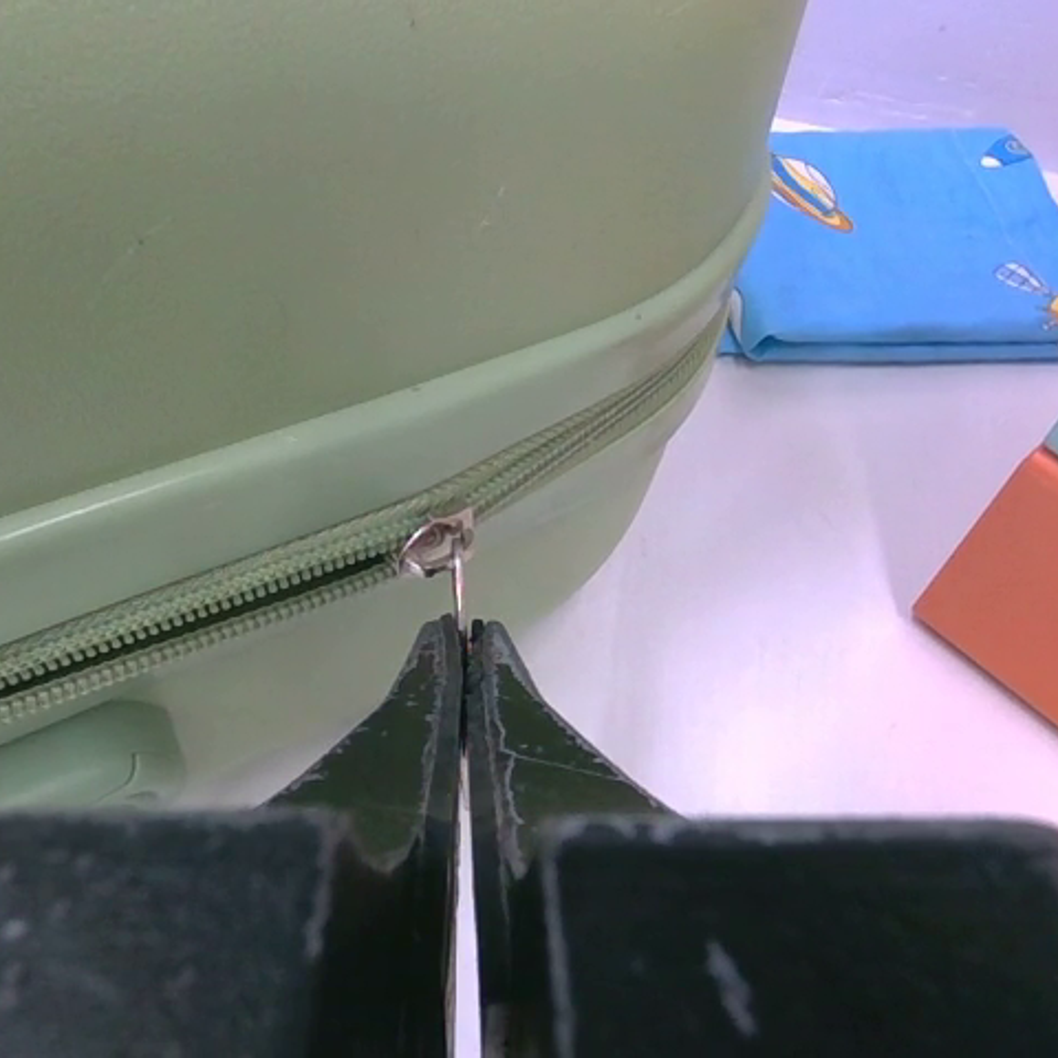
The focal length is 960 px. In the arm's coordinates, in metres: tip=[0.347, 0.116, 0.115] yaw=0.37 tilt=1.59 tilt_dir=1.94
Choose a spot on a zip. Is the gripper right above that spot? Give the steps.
Zip: pixel (82, 655)
Spot straight below the gripper: (430, 884)
Gap right in the picture: about -0.056 m
Gap up in the picture: about -0.011 m (as if seen from straight overhead; perspective puts the point's pixel above the landing spot)
Picture right, in the arm's axes = (cos(yaw), sin(yaw)) = (cos(0.37), sin(0.37)) = (0.932, 0.362)
Picture up, in the arm's axes = (-sin(yaw), cos(yaw)) = (-0.362, 0.932)
Move = gap right * picture right + gap up * picture up = -0.056 * (0.932, 0.362) + (-0.011) * (-0.362, 0.932) = (-0.048, -0.031) m
Goal = tip + move = (0.347, 0.116) + (-0.048, -0.031) = (0.299, 0.085) m
Length of the move = sqrt((-0.048)^2 + (-0.031)^2) = 0.057 m
Lined up (within 0.02 m)? 0.057 >= 0.02, so no
